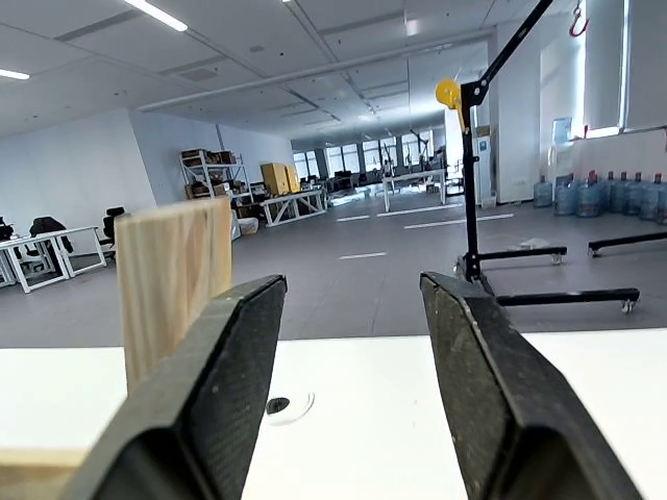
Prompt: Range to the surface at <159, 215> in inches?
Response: 4.2 inches

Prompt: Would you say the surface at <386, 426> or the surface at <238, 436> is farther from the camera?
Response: The surface at <386, 426>

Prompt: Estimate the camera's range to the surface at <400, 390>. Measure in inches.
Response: 13.7 inches

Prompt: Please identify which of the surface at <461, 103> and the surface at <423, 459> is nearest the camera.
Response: The surface at <423, 459>

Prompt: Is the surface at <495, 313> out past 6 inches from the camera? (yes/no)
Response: No

